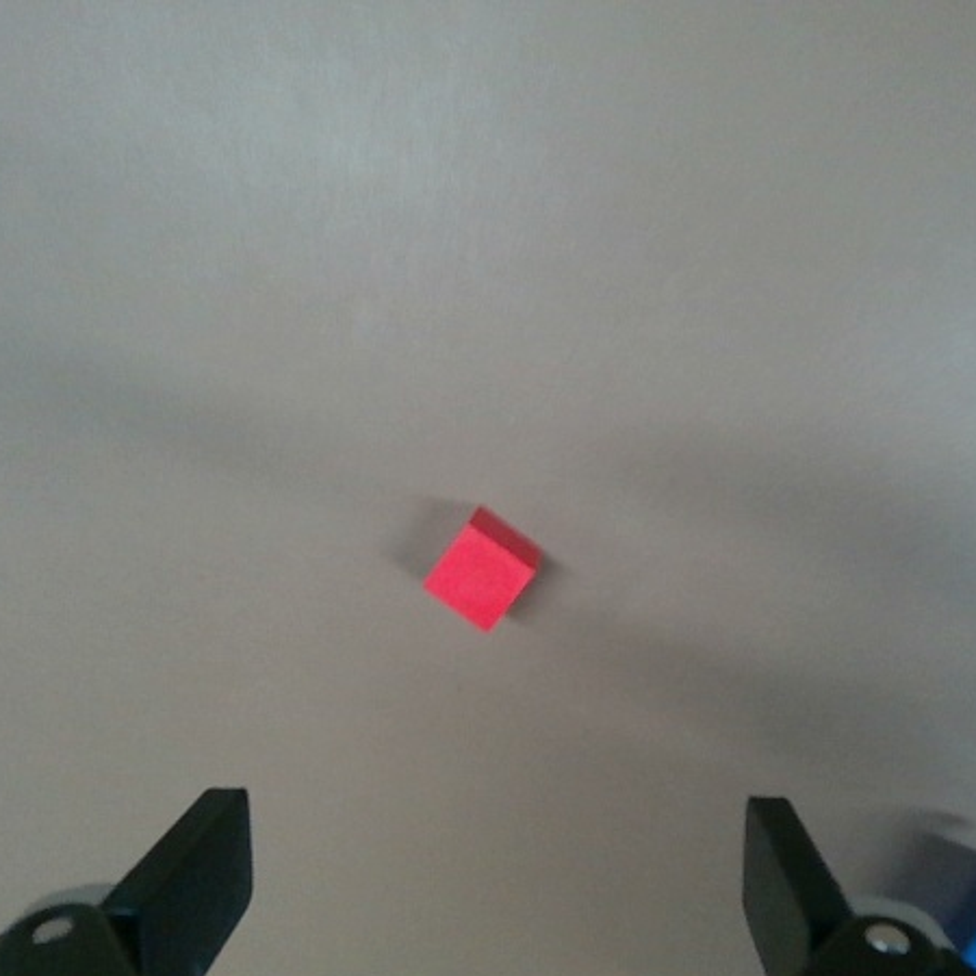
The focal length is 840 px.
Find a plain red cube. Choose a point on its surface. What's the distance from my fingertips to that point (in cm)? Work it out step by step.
Where the fingertips would meet: pixel (498, 847), depth ~ 16.4 cm
Plain red cube: pixel (489, 564), depth ~ 35.6 cm
Forward = object depth - fingertip depth = 35.6 - 16.4 = 19.2 cm
Right of the fingertips ~ -1.6 cm
Down from the fingertips ~ -4.7 cm
Straight-line distance = sqrt(forward**2 + right**2 + down**2) = sqrt(19.2**2 + (-1.6)**2 + (-4.7)**2) = 19.8 cm
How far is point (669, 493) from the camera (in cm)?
37.2
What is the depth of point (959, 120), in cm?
32.5
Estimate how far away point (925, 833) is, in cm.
40.3
